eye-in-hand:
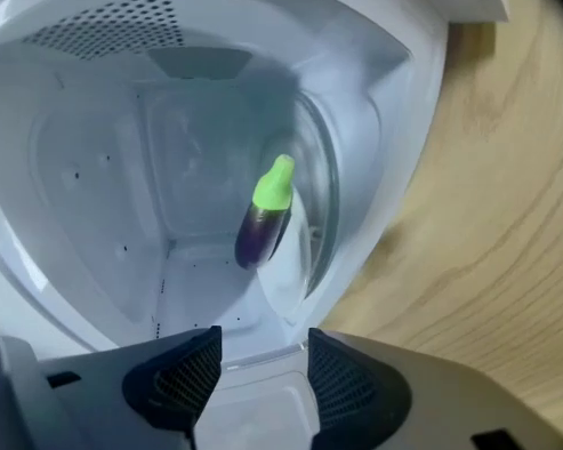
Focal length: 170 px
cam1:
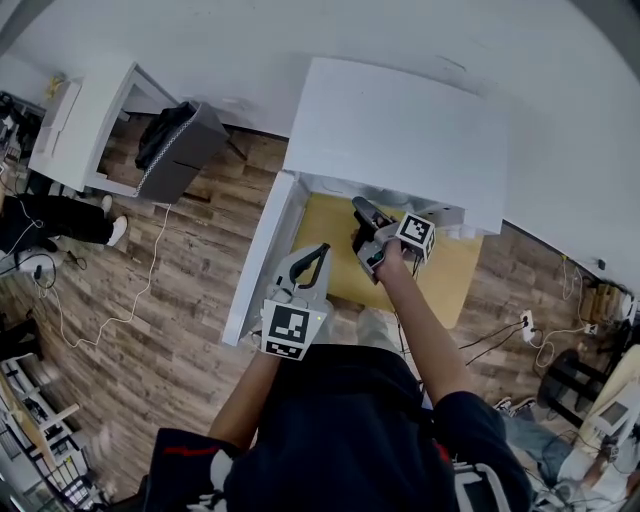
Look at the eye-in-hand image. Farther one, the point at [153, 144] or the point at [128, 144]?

The point at [153, 144].

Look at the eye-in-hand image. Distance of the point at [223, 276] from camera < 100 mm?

No.

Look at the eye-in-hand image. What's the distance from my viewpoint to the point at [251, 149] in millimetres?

Approx. 269 mm.

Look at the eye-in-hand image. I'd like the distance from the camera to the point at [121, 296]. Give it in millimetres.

Approx. 130 mm.

